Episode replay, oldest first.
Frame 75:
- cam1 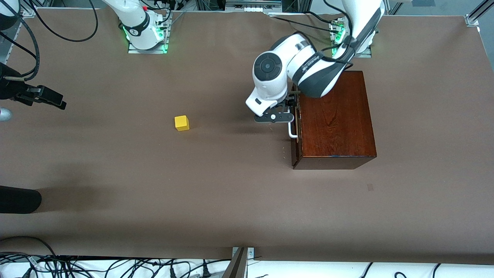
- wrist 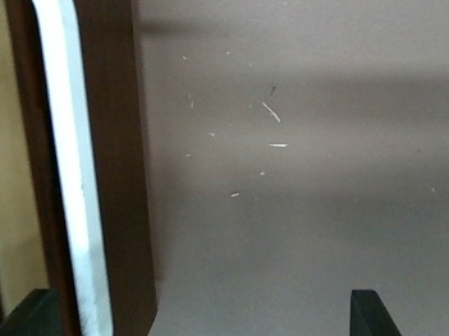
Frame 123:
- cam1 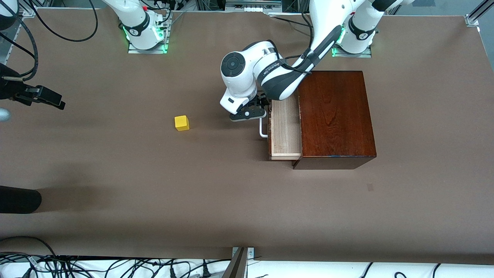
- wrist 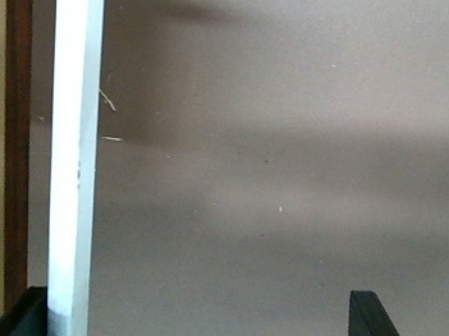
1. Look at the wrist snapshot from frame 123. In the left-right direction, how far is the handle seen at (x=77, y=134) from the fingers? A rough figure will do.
Best guess: 3 centimeters to the left.
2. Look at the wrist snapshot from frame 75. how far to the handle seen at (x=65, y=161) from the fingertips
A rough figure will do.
Distance is 7 centimeters.
